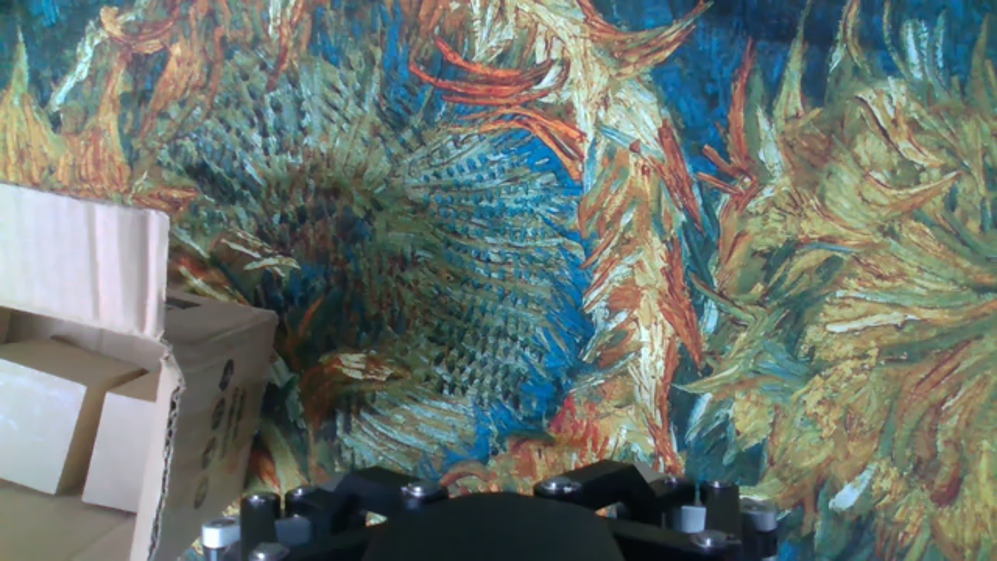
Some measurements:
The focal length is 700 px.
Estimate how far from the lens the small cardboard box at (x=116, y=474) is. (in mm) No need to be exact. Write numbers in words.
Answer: Three hundred fifty-three millimetres
